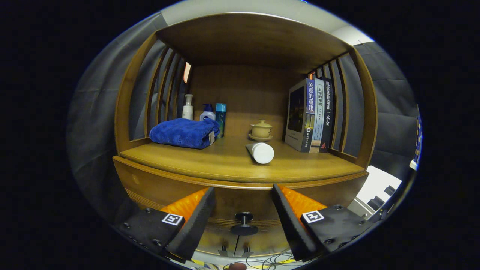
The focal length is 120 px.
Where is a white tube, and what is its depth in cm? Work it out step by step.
Pixel: (260, 150)
Edges: (253, 157), (269, 145)
Apparent size = sqrt((269 - 253)^2 + (157 - 145)^2) = 20 px
True size: about 3.4 cm
Distance = focal length * true size / apparent size = 120 * 3.4 / 20 = 20.4 cm
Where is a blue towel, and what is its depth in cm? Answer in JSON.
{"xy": [180, 132], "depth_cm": 26.2}
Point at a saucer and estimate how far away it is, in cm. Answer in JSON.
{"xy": [270, 137], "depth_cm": 43.4}
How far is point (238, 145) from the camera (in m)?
0.340
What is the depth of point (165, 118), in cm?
34.3
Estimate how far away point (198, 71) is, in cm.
46.0
